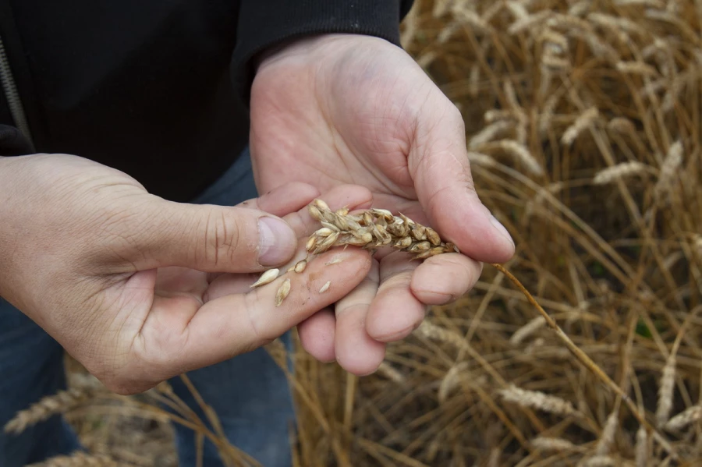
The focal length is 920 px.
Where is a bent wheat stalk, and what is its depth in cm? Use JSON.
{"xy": [590, 362], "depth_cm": 41.8}
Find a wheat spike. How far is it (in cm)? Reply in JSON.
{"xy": [373, 232], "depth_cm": 41.7}
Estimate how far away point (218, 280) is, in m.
0.452
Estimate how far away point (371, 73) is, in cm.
46.5
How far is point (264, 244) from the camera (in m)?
0.424
